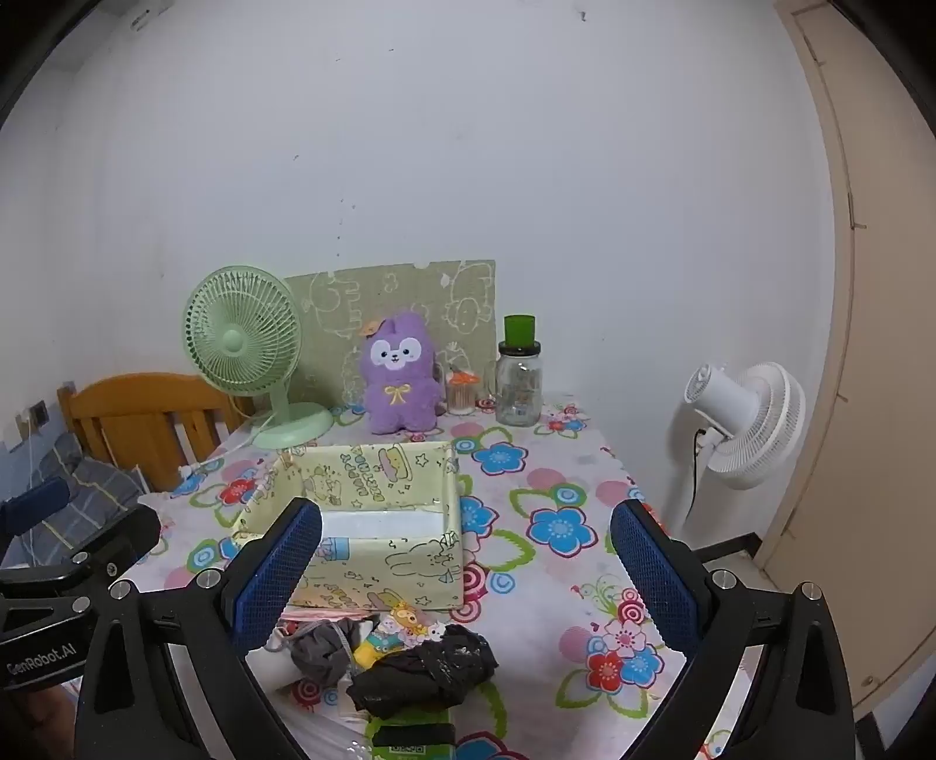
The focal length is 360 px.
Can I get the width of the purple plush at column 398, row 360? 125 mm
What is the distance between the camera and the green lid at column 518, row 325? 565 mm
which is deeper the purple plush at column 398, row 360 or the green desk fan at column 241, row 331 the purple plush
